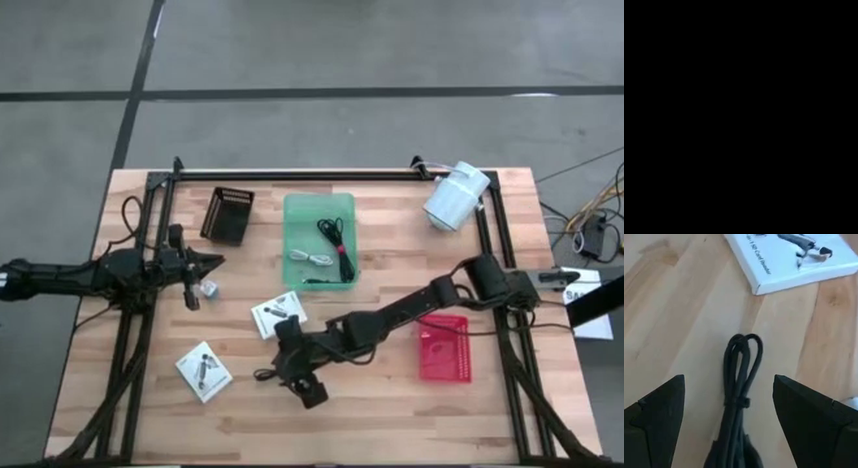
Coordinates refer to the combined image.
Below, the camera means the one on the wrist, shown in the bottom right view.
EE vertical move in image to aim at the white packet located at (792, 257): up
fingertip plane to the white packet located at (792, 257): 12 cm
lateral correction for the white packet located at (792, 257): right
